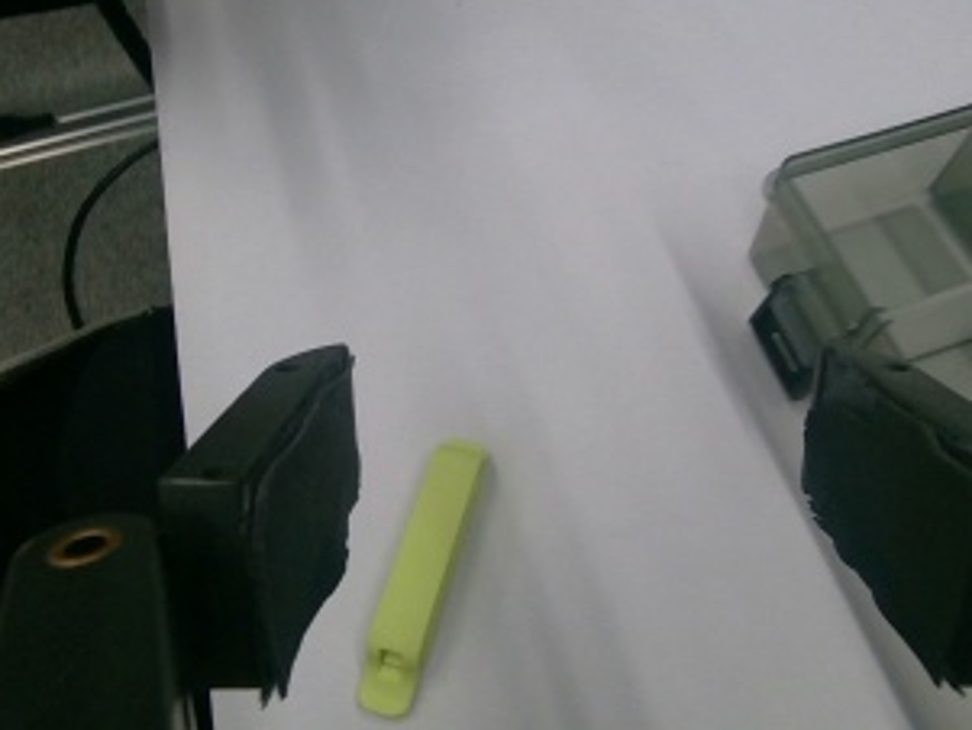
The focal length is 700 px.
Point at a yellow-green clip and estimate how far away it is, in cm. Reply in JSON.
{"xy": [424, 576], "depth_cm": 16.9}
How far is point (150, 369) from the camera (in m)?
0.306
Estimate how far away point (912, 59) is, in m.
0.251
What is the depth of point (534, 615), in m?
0.174
